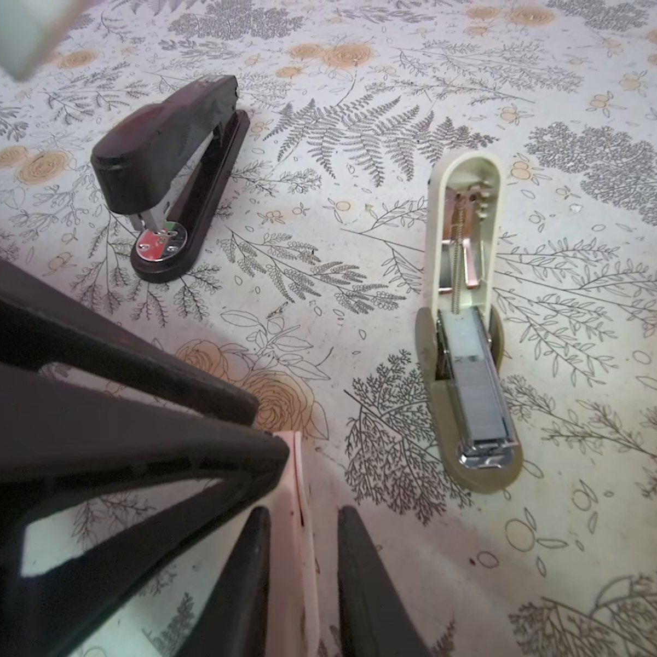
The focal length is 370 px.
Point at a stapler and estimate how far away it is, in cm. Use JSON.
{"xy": [458, 320], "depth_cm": 14.3}
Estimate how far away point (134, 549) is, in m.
0.084
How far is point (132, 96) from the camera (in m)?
0.326
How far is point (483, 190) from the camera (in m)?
0.126
